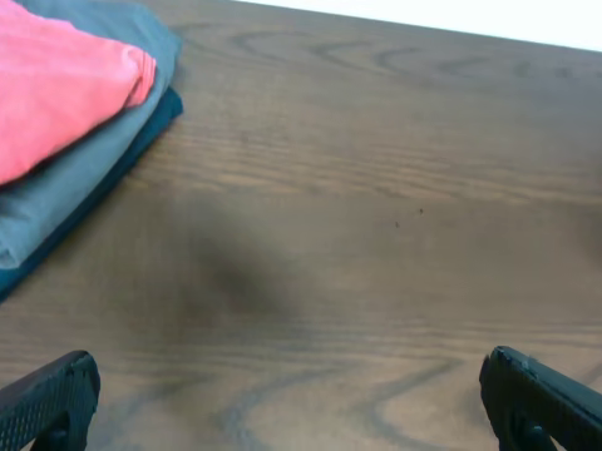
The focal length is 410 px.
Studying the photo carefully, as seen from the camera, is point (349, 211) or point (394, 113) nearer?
point (349, 211)

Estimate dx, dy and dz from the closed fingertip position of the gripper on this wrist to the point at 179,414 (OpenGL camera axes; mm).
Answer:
(-87, -107, -205)

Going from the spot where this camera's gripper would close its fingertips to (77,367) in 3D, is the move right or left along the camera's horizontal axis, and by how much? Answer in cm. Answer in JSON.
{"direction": "left", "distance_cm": 4.5}

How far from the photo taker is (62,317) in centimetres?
31.7

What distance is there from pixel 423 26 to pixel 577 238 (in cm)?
40.4

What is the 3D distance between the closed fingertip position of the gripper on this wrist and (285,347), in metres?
0.257

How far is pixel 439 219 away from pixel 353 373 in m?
0.202

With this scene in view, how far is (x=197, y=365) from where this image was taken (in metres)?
0.320

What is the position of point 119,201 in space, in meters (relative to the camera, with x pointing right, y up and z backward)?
(-0.173, 0.023, -0.383)

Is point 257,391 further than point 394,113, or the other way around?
point 394,113

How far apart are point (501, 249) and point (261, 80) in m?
0.347

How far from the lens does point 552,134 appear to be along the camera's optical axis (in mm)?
578

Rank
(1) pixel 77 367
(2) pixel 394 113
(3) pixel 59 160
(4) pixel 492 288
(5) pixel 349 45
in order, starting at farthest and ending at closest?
(5) pixel 349 45 → (2) pixel 394 113 → (4) pixel 492 288 → (3) pixel 59 160 → (1) pixel 77 367

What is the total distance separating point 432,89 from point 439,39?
13.7 cm

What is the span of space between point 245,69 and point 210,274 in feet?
0.953

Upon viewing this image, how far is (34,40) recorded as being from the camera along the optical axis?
0.284 metres

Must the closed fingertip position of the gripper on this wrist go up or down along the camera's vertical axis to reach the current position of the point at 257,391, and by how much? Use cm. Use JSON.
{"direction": "down", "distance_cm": 9.7}

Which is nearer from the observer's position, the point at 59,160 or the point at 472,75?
the point at 59,160

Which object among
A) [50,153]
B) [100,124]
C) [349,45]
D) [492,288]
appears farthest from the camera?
[349,45]

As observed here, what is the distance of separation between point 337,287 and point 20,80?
0.959 ft

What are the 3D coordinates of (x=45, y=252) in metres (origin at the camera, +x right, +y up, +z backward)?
(-0.213, -0.023, -0.333)

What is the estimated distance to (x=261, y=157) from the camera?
1.467 feet

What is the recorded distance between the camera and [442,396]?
348mm

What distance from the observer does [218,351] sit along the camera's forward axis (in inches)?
12.96

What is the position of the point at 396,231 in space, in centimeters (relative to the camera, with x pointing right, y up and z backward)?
(10.0, -0.6, -43.1)

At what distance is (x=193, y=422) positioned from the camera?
0.299 meters

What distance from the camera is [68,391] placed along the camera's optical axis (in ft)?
0.266
